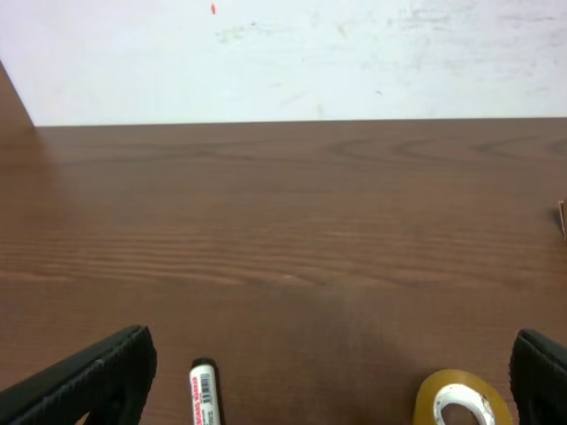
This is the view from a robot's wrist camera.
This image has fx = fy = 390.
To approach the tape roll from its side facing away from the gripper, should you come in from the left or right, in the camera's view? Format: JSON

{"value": "right"}

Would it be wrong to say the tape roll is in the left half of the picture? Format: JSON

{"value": "yes"}

